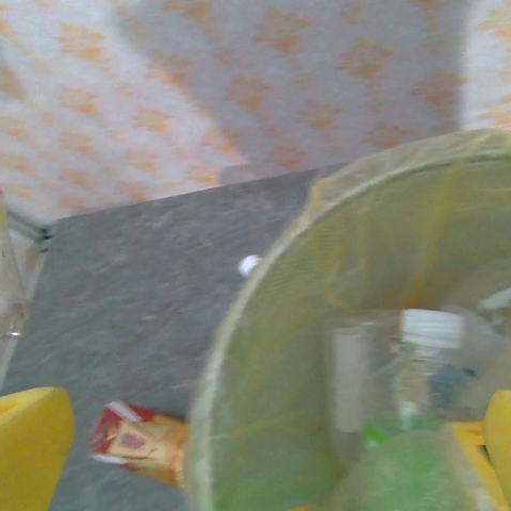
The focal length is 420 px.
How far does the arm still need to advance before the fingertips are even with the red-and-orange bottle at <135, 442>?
25.6 centimetres
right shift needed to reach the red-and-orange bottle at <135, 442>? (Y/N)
N
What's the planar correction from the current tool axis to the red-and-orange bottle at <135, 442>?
16.0 centimetres to the left and 32.3 centimetres down
